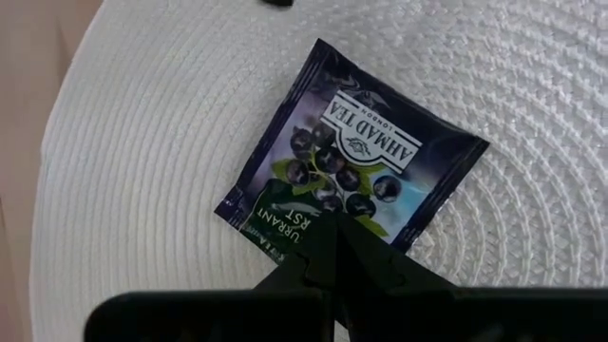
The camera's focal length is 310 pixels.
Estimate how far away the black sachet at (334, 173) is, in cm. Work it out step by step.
Actual size ≈ 5.9 cm
Opposite edges: (265, 131), (424, 228)
Apparent size = sqrt((424 - 265)^2 + (228 - 131)^2) = 186 px
Depth = focal length * actual size / apparent size = 310 * 5.9 / 186 = 9.8 cm
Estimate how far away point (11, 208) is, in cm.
14.4
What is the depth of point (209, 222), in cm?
11.4
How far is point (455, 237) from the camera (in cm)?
9.3
